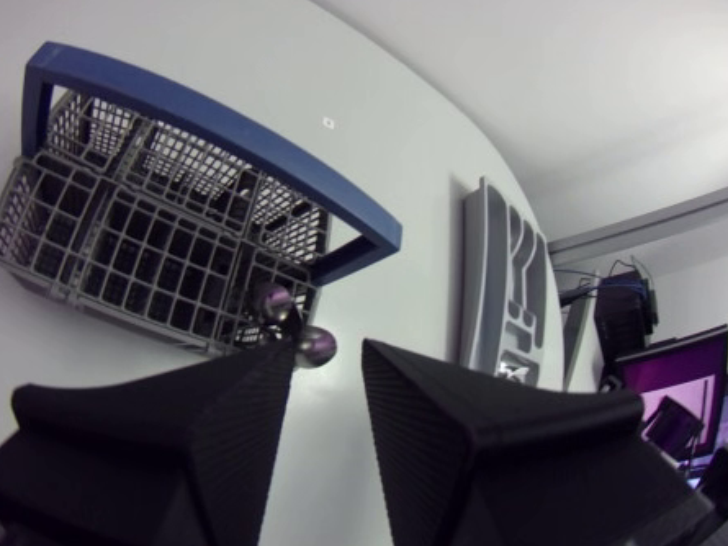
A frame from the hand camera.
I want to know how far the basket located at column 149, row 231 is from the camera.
19.1 centimetres
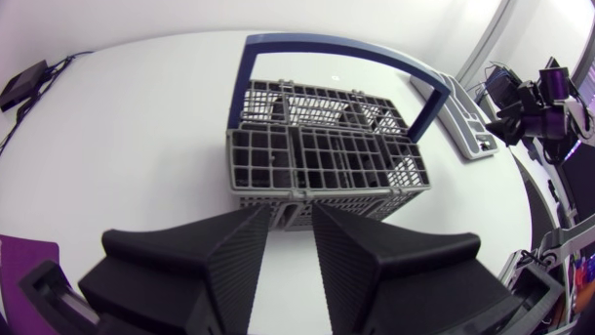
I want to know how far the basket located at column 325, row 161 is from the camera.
21.1 centimetres
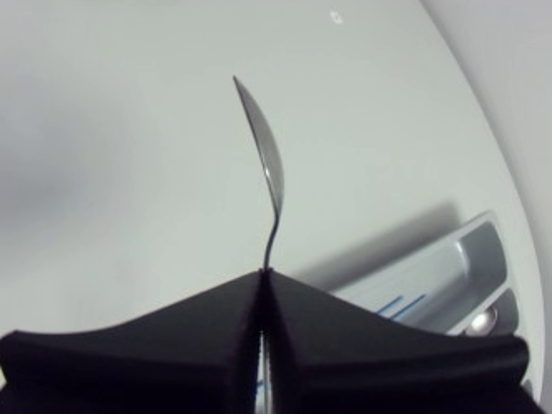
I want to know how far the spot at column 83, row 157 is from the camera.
25.4 centimetres
